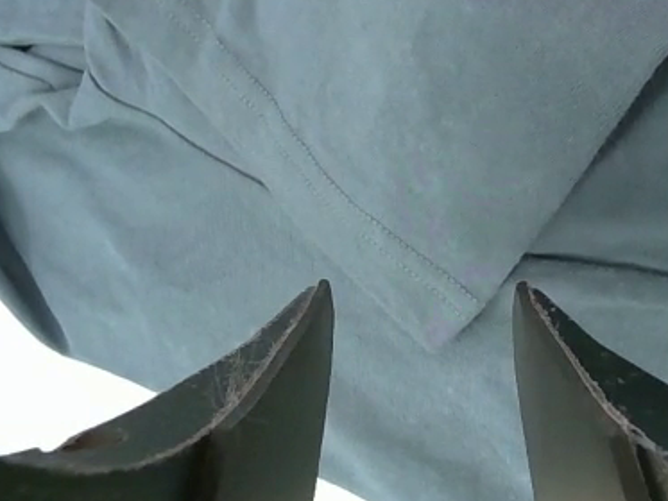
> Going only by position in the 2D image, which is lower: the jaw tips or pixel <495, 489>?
pixel <495, 489>
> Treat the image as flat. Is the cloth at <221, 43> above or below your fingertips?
above
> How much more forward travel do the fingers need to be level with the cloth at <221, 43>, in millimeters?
roughly 98 mm
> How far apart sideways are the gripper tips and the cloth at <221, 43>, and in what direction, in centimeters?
left 6.2 cm
